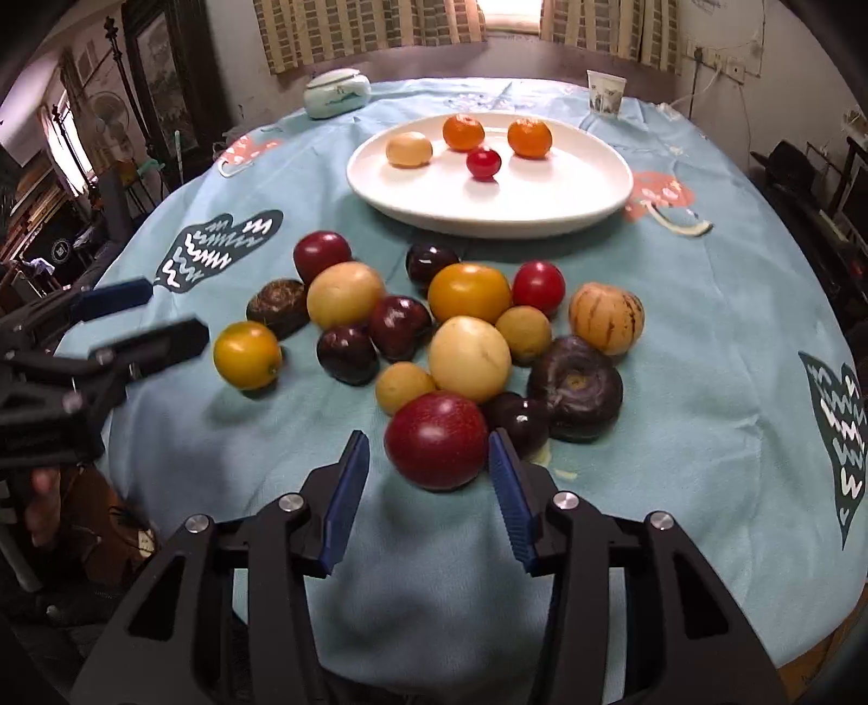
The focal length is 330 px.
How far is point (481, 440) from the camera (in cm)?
11.6
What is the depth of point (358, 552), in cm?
11.5
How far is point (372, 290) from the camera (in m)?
0.174
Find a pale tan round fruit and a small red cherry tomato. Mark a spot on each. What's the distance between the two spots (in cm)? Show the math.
Pale tan round fruit: at (468, 356), depth ≈ 13.6 cm
Small red cherry tomato: at (483, 162), depth ≈ 24.8 cm
Gap across the image ≈ 16.6 cm
Depth gap = 24.8 - 13.6 = 11.2 cm
Distance = √(gap across the image² + depth gap²) = √(16.6² + 11.2²) = 20.0 cm
